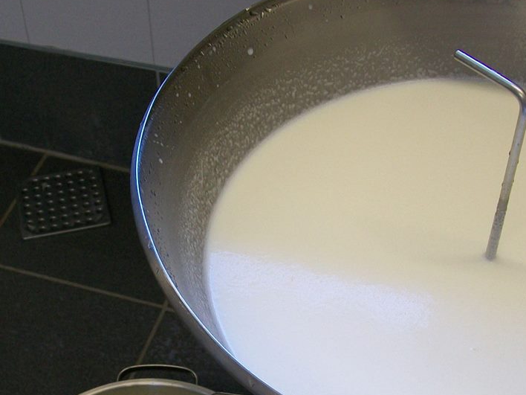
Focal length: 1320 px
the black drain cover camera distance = 2.0m
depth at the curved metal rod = 1.2m
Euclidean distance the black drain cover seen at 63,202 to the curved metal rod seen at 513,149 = 1.0m
